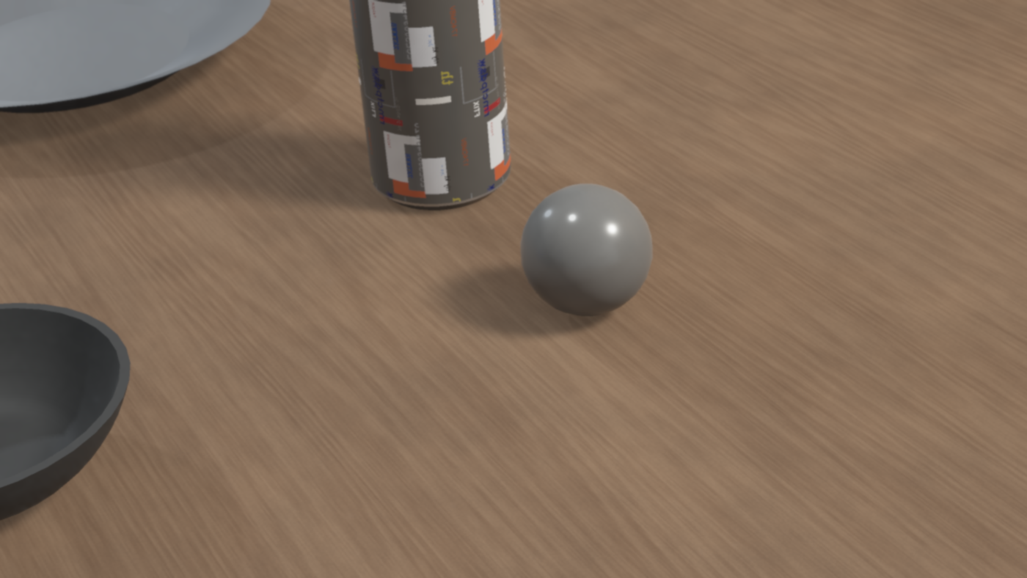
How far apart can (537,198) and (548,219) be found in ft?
0.294

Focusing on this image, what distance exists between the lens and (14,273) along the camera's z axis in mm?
560

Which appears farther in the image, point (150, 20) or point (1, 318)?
point (150, 20)

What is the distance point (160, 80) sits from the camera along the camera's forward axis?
26.78 inches

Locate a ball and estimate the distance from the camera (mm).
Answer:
(586, 249), 487 mm

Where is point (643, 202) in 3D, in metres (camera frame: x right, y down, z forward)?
(0.048, -0.032, 0.575)

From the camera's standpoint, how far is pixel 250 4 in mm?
712

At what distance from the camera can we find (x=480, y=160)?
570 millimetres

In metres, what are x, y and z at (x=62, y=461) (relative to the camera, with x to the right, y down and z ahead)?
(-0.121, 0.046, 0.422)

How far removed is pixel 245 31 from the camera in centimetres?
67.6

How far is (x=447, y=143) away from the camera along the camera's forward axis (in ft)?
1.838

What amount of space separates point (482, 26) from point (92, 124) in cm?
20.1

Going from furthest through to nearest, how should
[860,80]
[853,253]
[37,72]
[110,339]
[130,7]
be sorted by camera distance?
[130,7]
[37,72]
[860,80]
[853,253]
[110,339]

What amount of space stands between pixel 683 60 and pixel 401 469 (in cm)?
28.9

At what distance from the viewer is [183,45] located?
0.711 m

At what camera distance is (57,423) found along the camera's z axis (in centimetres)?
47.5

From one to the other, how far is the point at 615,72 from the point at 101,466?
0.302m

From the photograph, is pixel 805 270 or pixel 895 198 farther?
pixel 895 198
